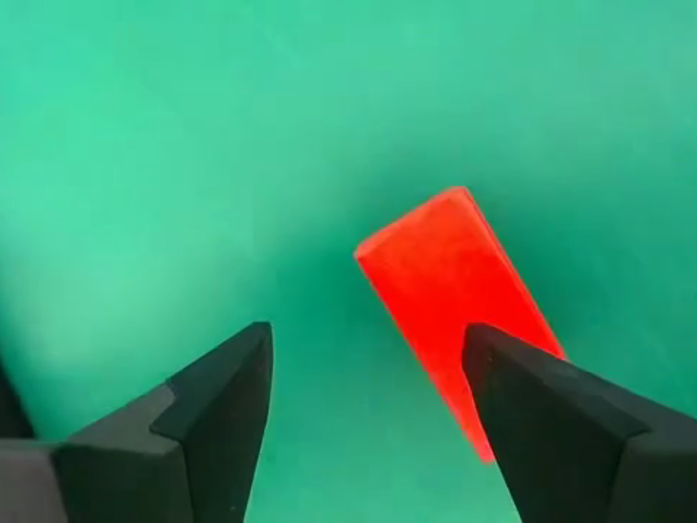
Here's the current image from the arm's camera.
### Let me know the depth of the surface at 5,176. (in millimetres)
Roughly 167 millimetres from the viewpoint.

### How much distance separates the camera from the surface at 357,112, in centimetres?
14.9 centimetres from the camera.

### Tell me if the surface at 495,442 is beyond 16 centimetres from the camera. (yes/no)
no

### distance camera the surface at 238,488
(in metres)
It's roughly 0.080 metres from the lens.

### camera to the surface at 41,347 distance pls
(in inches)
Maybe 6.9 inches.

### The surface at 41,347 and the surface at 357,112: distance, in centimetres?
Close to 14.9 centimetres.

